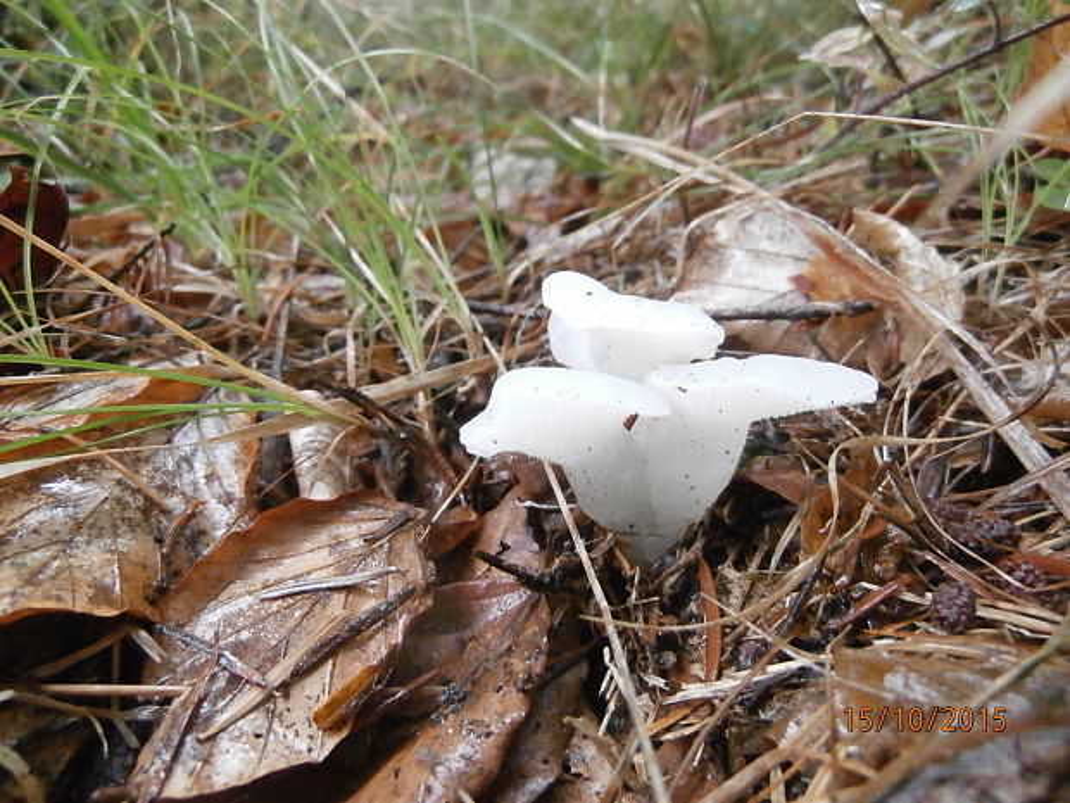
(1) How far is point (1027,448) from me, looking through this camera?
a) 34.3 centimetres
b) 8.5 centimetres
c) 69.1 centimetres
d) 17.0 centimetres
Solution: d
(2) Estimate depth: the dried seed pod seen at (975,531).
a) 16.2 centimetres
b) 32.9 centimetres
Solution: a
(3) What's the distance from my viewpoint to the white mushroom seen at (648,418)?
a) 63.9 centimetres
b) 40.3 centimetres
c) 25.4 centimetres
d) 16.0 centimetres
Solution: d
(4) Could you estimate how far the curled dry leaf seen at (808,273) is from the camera?
a) 10.0 centimetres
b) 21.7 centimetres
c) 46.8 centimetres
Solution: b
(5) the camera and point (829,600) more than 9 centimetres apart?
a) Yes
b) No
Solution: a
(6) Estimate how far from the lens point (824,377) is.
a) 37.5 centimetres
b) 23.6 centimetres
c) 14.9 centimetres
d) 9.4 centimetres
Solution: c
(7) Find the real distance, not the image one, between the dried seed pod seen at (975,531) and the curled dry leaf seen at (808,273).
a) 4.4 centimetres
b) 7.2 centimetres
Solution: b
